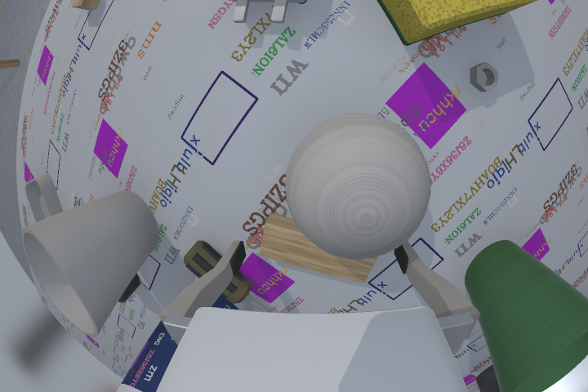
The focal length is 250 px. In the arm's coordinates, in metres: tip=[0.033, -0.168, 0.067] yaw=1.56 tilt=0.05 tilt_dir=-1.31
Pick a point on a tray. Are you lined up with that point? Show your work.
Tray: pixel (48, 197)
Where the gripper would land: (320, 237)
Error right in the image: about -0.308 m
Error up in the image: about 0.036 m
Image right, in the arm's axes = (cos(yaw), sin(yaw)) = (cos(1.56), sin(1.56)) = (0.011, 1.000)
Image up, in the arm's axes = (-sin(yaw), cos(yaw)) = (-1.000, 0.011)
Move = error right * image right + error up * image up = -0.308 * (0.011, 1.000) + 0.036 * (-1.000, 0.011) = (-0.039, -0.308) m
New position = tip + move = (0.033, -0.168) + (-0.039, -0.308) = (-0.006, -0.476) m
Length of the move = sqrt((-0.039)^2 + (-0.308)^2) = 0.310 m
Lined up (within 0.02 m)? 0.310 >= 0.02, so no
